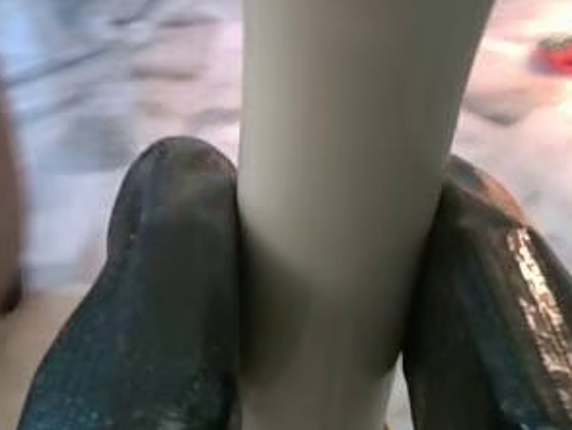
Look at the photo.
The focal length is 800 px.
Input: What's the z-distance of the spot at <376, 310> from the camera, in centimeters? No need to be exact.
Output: It's 8 centimeters away.
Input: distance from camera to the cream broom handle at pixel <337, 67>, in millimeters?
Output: Depth: 65 millimeters.
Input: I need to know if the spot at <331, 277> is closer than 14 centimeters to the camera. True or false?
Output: True
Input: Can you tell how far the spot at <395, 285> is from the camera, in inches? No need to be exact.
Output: Around 3 inches.
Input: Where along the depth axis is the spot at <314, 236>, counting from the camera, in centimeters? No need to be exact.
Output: Roughly 8 centimeters.
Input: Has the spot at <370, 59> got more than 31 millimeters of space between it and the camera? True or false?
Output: True
